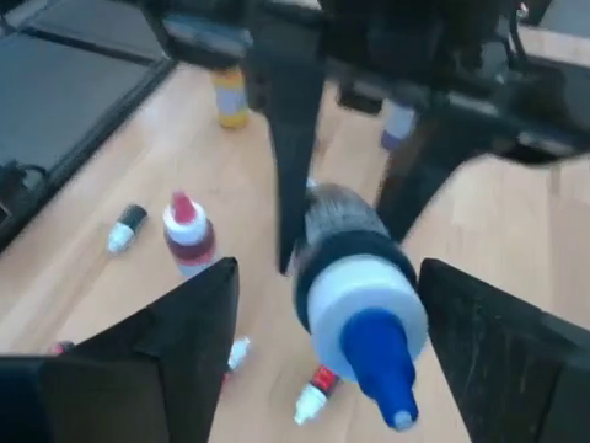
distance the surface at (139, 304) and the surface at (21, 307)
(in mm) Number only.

95

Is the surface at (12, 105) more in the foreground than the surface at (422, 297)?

No

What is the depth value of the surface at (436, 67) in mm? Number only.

153

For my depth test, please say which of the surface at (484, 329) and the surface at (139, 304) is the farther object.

surface at (139, 304)

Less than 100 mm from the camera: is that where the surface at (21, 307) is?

No

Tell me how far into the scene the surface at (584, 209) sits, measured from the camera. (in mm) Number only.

407

